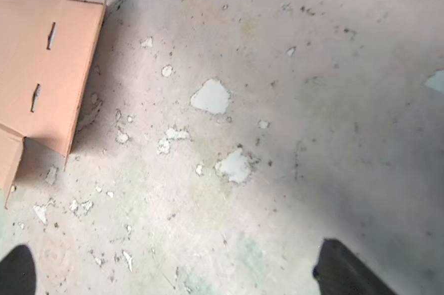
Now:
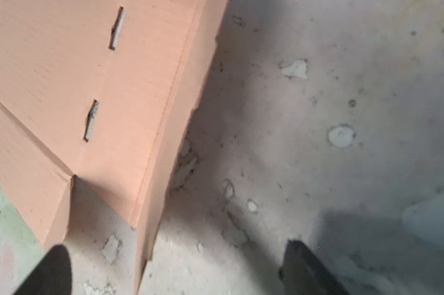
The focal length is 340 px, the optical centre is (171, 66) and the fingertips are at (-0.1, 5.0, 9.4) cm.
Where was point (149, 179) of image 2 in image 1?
[73, 122]
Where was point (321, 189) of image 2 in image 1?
[160, 99]
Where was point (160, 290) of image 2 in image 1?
[83, 187]
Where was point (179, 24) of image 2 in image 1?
[89, 27]
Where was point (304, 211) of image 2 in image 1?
[153, 113]
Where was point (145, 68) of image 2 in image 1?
[69, 57]
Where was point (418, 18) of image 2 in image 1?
[193, 10]
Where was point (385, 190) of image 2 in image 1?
[184, 91]
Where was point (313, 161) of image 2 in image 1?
[156, 86]
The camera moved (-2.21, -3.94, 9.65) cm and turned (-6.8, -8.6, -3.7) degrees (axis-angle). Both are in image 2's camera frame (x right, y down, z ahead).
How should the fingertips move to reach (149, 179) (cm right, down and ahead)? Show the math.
Match in image 1: (73, 122)
Lens distortion: small
Corrected for the turn = (73, 122) rotated by (6.8, 8.6, 3.7) degrees = (125, 75)
Shift in y = 75 − 179 = -104 px
Pixels from centre = 75 − 66 = 9 px
Depth = (focal length × move down − pixels from centre × move ahead) / shift = (340 × (-3.94) − 9 × 9.65) / (-104) = (-1339.6 − 86.85) / (-104) = -1426.45 / (-104) = 13.7 cm
Right of the camera ≈ -0.9 cm
Down from the camera ≈ 4.3 cm
Offset = (right, down, depth) − fingertips = (-0.9, 4.3, 13.7) − (-0.1, 5.0, 9.4) = (-0.8, -0.7, 4.3) cm
Between the fingers? no
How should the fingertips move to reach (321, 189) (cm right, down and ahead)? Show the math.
Match in image 1: (160, 99)
Lens distortion: small
Corrected for the turn = (160, 99) rotated by (6.8, 8.6, 3.7) degrees = (210, 59)
Shift in y = 59 − 189 = -130 px
Pixels from centre = 59 − 66 = -7 px
Depth = (focal length × move down − pixels from centre × move ahead) / shift = (340 × (-3.94) − (-7) × 9.65) / (-130) = (-1339.6 − (-67.55)) / (-130) = -1272.05 / (-130) = 9.8 cm
Right of the camera ≈ 4.3 cm
Down from the camera ≈ 3.3 cm
Offset = (right, down, depth) − fingertips = (4.3, 3.3, 9.8) − (-0.1, 5.0, 9.4) = (4.4, -1.7, 0.4) cm
Between the fingers? maybe
